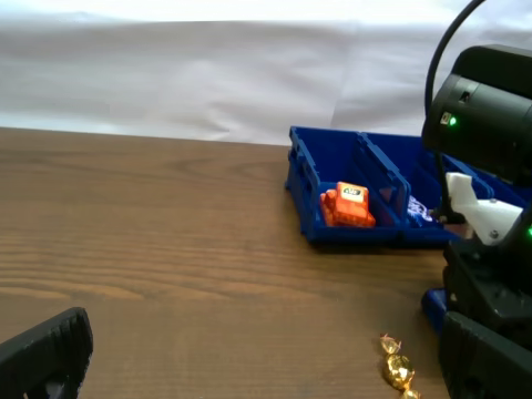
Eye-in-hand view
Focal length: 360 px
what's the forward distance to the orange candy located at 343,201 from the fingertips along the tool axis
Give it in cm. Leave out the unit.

29.1

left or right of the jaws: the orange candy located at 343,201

right

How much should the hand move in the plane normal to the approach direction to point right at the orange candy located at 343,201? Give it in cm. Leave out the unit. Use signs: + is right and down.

[7.6, 10.5]

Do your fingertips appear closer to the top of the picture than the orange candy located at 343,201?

no

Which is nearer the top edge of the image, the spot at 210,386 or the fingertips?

the fingertips

